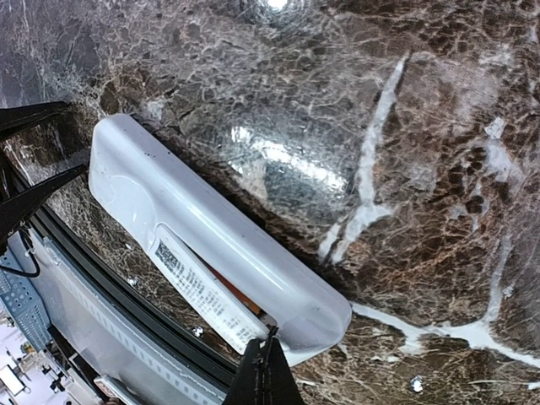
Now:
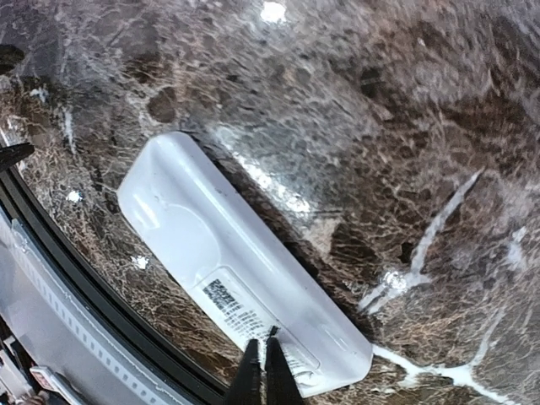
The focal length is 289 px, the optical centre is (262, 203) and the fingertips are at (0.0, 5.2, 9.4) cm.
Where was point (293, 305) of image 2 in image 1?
[234, 258]
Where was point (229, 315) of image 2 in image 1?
[179, 278]
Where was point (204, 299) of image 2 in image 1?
[160, 263]
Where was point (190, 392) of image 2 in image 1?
[209, 374]
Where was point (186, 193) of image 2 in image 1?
[122, 162]
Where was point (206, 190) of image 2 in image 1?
[136, 155]
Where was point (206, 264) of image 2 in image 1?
[150, 226]
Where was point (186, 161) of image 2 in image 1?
[119, 137]
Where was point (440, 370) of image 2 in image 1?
[447, 330]
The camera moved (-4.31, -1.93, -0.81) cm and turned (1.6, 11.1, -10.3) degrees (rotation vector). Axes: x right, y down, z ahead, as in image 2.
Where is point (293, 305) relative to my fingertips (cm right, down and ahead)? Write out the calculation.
In image 1: (234, 258)
Lens distortion: small
Without the rotation = (234, 258) rotated by (-1.6, -11.1, 10.3) degrees = (165, 258)
Disparity in x = 165 - 293 = -128 px
Pixels from centre = 165 - 262 = -97 px
Depth = (focal length * move right - pixels from centre * move ahead) / disparity = (289 * (-4.31) - (-97) * (-0.81)) / (-128) = (-1245.59 - 78.57) / (-128) = -1324.16 / (-128) = 10.3 cm
Right of the camera: about 1.2 cm
Down from the camera: about 3.9 cm
Offset = (right, down, depth) - fingertips = (1.2, 3.9, 10.3) - (0.0, 5.2, 9.4) = (1.2, -1.3, 0.9) cm
Between the fingers? no
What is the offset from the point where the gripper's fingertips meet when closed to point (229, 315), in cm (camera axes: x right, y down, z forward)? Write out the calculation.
In image 1: (179, 278)
Lens distortion: small
Without the rotation = (179, 278) rotated by (-1.6, -11.1, 10.3) degrees = (99, 271)
Disparity in x = 99 - 229 = -130 px
Pixels from centre = 99 - 262 = -163 px
Depth = (focal length * move right - pixels from centre * move ahead) / disparity = (289 * (-4.31) - (-163) * (-0.81)) / (-130) = (-1245.59 - 132.03) / (-130) = -1377.62 / (-130) = 10.6 cm
Right of the camera: about -1.3 cm
Down from the camera: about 4.4 cm
Offset = (right, down, depth) - fingertips = (-1.3, 4.4, 10.6) - (0.0, 5.2, 9.4) = (-1.3, -0.8, 1.2) cm
Between the fingers? maybe
